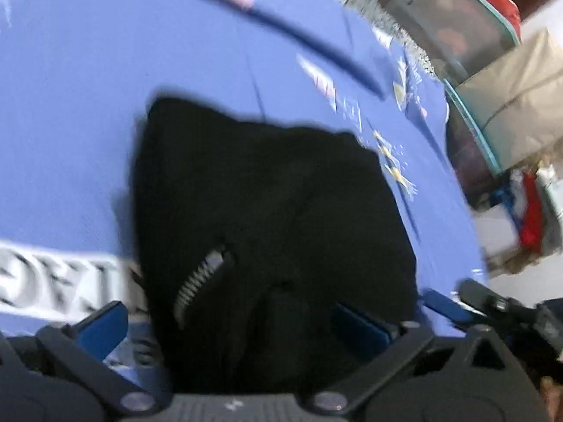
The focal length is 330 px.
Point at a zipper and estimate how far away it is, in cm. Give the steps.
Pixel: (217, 258)
Edge pixels: (174, 316), (225, 249)
Size in the image = sqrt((225 - 174)^2 + (316 - 249)^2) = 84 px
True size: about 3.9 cm
Distance = focal length * true size / size in the image = 330 * 3.9 / 84 = 15.3 cm
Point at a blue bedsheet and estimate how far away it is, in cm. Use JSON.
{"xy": [25, 51], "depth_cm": 17.3}
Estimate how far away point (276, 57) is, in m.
0.40
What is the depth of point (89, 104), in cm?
19.3
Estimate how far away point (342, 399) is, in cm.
6.0
